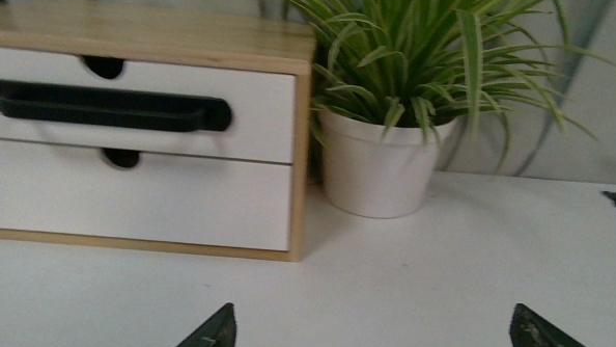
What is the depth value of the drawer at [156, 108]?
A: 10.9 cm
B: 34.4 cm
C: 61.2 cm
D: 19.4 cm
B
To grab the drawer at [156, 108], do I steer left or right?
A: right
B: left
B
